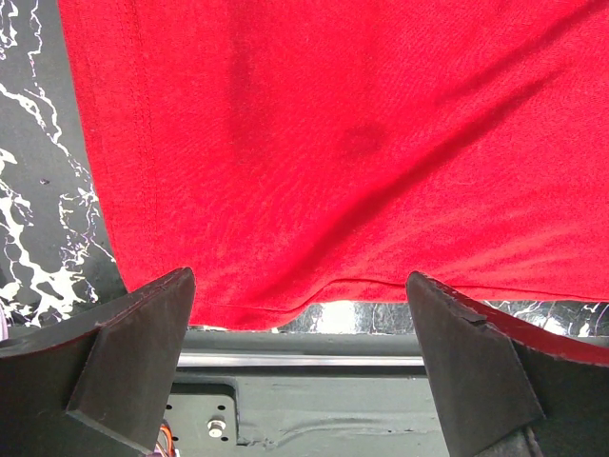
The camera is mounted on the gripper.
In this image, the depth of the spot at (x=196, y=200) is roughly 205 millimetres.
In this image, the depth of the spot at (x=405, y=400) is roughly 295 millimetres.
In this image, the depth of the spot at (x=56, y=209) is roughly 209 millimetres.
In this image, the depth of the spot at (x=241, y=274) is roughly 227 millimetres.
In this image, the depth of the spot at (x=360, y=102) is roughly 183 millimetres.
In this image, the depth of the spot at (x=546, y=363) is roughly 66 millimetres.
